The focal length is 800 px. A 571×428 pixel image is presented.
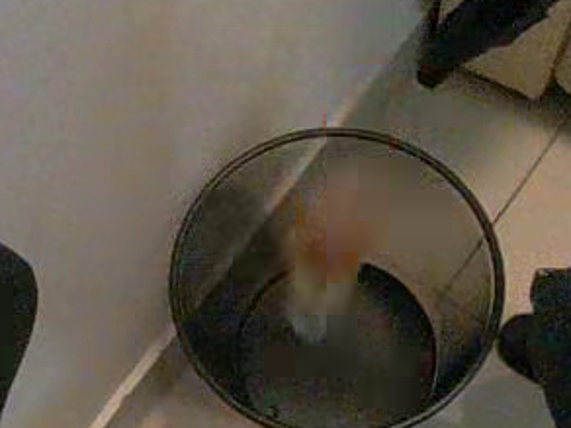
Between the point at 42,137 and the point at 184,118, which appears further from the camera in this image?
the point at 184,118

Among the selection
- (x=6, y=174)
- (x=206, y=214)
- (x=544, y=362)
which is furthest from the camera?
(x=206, y=214)

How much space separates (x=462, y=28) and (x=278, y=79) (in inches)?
15.91

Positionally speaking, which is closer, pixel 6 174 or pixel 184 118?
pixel 6 174

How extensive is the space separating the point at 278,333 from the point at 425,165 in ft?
0.795

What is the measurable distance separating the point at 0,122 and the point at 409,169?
45.3 centimetres

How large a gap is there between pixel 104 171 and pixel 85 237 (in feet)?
0.180

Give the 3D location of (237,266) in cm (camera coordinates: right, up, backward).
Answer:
(-5.0, -5.5, -82.1)

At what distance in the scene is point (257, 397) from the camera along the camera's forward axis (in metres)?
0.826

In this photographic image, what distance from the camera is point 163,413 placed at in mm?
841

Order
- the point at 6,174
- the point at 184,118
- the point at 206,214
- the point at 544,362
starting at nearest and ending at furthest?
the point at 544,362 < the point at 6,174 < the point at 184,118 < the point at 206,214

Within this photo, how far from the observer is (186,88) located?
0.565 m

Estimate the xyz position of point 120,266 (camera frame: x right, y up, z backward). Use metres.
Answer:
(-0.131, -0.042, -0.626)

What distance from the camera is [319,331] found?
0.853 m

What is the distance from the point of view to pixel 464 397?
0.833 meters

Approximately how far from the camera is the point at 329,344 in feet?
2.780

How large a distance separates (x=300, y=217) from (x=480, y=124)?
239 millimetres

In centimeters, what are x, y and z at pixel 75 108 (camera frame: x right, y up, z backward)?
(-12.4, 6.2, -46.3)

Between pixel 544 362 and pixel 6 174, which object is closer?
pixel 544 362

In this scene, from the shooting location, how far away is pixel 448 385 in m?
0.732

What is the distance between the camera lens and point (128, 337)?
71.8cm

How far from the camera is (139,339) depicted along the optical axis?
745 mm

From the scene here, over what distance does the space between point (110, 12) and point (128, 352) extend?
385 millimetres
